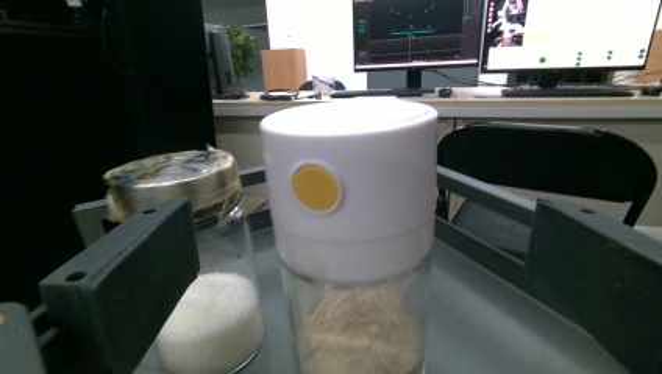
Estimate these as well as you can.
- I'd like the distance from the camera to the spot at pixel (81, 128). [feet] Return JSON.
- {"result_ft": 4.1}
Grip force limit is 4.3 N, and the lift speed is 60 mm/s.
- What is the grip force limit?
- 4.3 N
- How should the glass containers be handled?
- Gently
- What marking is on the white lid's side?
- It has a yellow-orange circle with a pale rim.
- Who is nearer to the camera, the spot at pixel (333, 35) or the spot at pixel (270, 346)? Return JSON.
- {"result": "spot at pixel (270, 346)"}
- How far is the spot at pixel (111, 52) from me, looking through this camera? [feet] Return JSON.
- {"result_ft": 4.2}
- Answer this for the image: the white-lidded jar at pixel (352, 187) closer to the camera than the foil-lidded jar at pixel (220, 310)? Return JSON.
- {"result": true}
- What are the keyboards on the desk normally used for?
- They are used for typing on a computer.
